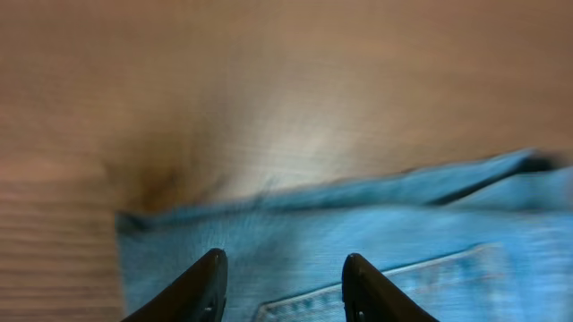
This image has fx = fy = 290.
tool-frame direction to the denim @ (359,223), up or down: down
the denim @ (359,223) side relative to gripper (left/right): right
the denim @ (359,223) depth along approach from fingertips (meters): 0.095
